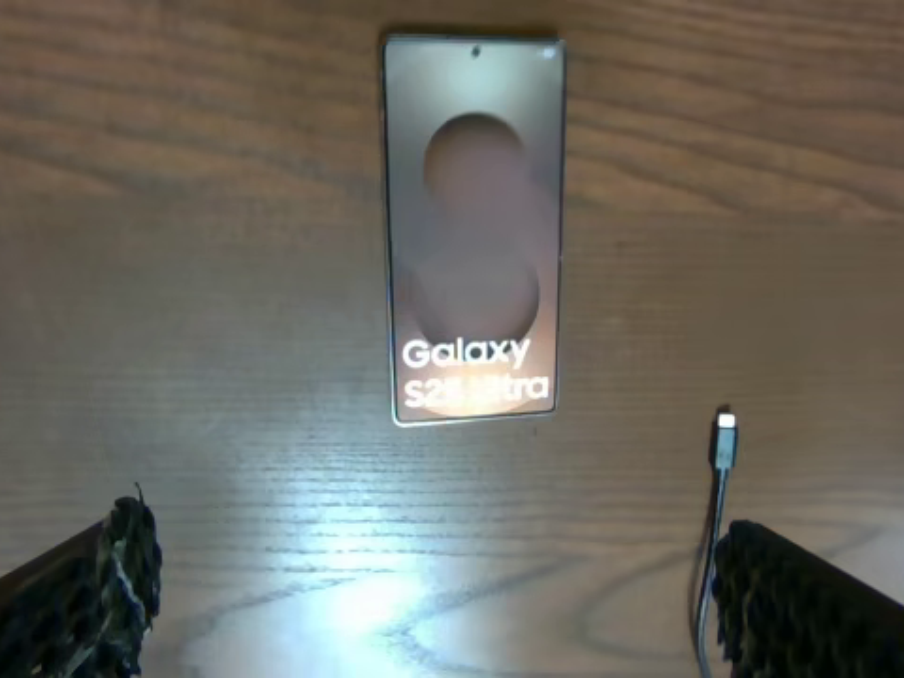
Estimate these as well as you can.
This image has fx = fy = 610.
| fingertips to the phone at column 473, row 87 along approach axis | 20.0 centimetres |
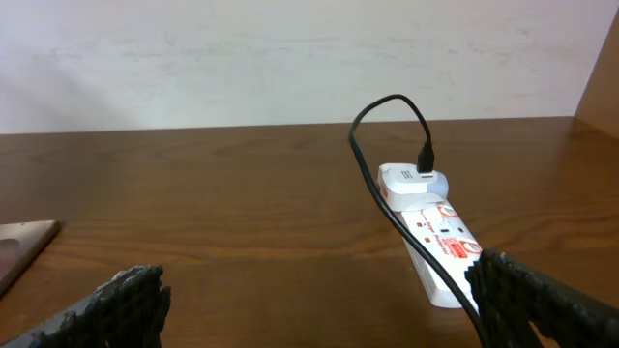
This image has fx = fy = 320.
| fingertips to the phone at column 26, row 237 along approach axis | 20.9 centimetres |
